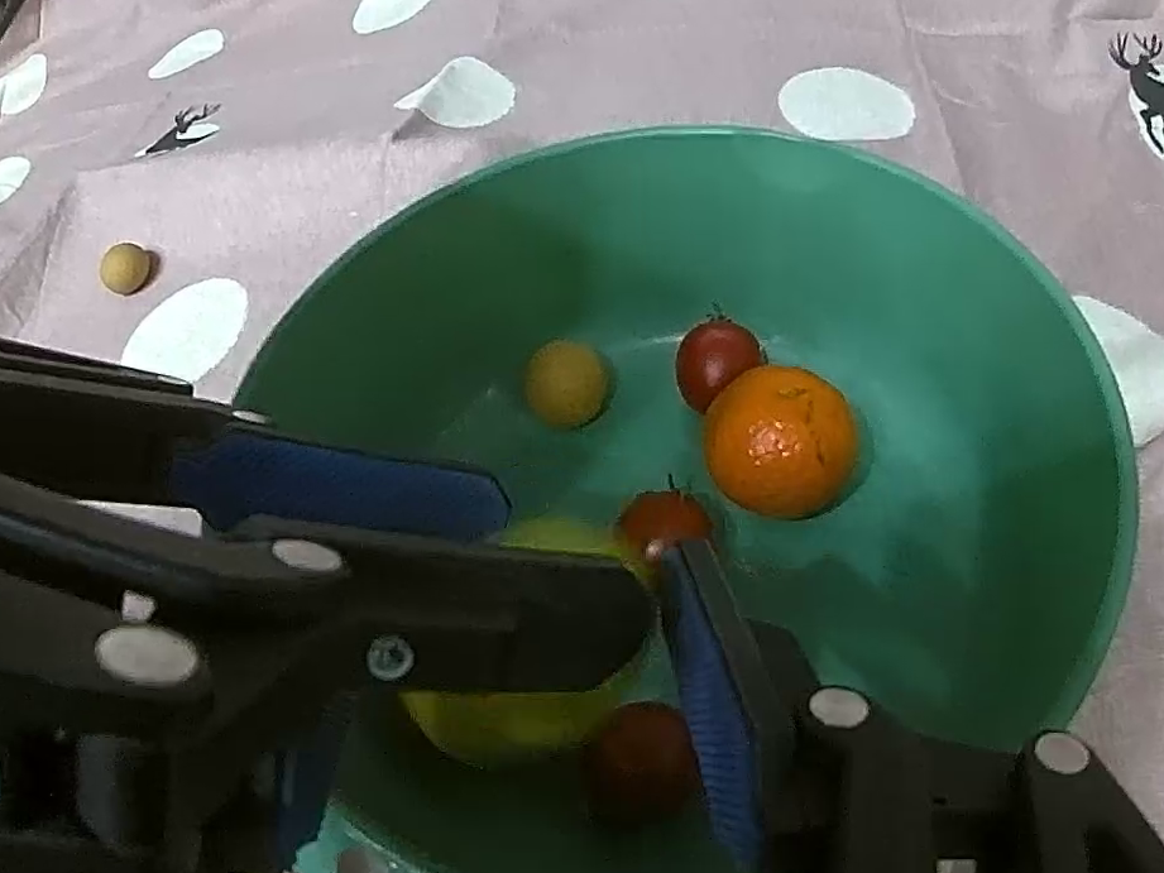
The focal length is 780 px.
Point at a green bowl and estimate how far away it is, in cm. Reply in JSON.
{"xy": [964, 584], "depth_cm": 17.3}
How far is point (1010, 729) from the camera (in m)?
0.113
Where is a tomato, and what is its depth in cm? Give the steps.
Location: (719, 350)
Endpoints: (678, 386), (748, 329)
Size in the image = √((748 − 678)² + (386 − 329)²) = 90 px
True size ≈ 2.8 cm
Distance from the camera = focal length × true size / size in the image = 780 × 2.8 / 90 = 24.3 cm
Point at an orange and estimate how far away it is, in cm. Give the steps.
Location: (775, 430)
Endpoints: (773, 517), (787, 367)
Size in the image = √((787 − 773)² + (517 − 367)²) = 151 px
True size ≈ 4.1 cm
Distance from the camera = focal length × true size / size in the image = 780 × 4.1 / 151 = 21.2 cm
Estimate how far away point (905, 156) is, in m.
0.308
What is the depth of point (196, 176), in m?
0.376
